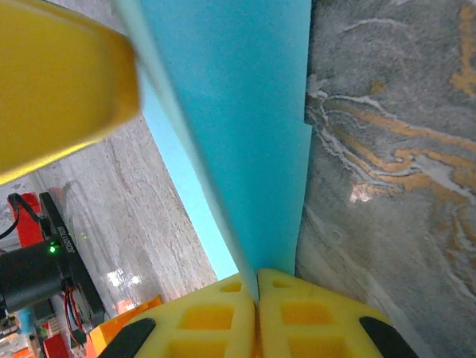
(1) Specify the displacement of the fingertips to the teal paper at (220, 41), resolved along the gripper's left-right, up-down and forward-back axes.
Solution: Left by 9 millimeters, up by 68 millimeters, forward by 4 millimeters.
